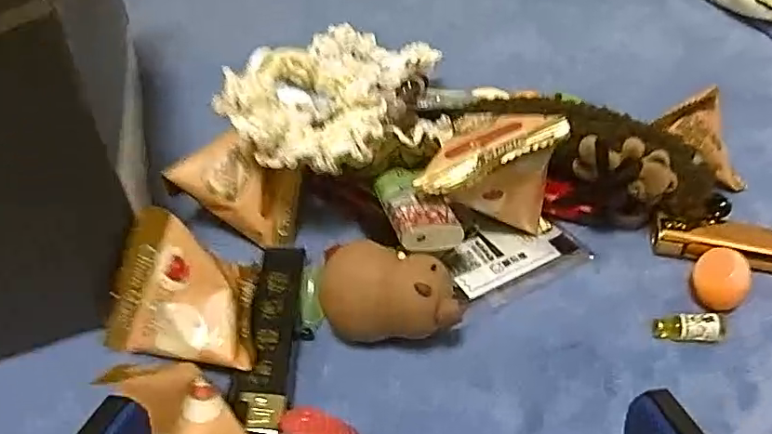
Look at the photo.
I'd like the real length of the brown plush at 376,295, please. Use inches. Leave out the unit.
1.7
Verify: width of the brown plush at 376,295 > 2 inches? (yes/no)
no
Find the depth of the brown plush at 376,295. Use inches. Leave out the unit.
7.0
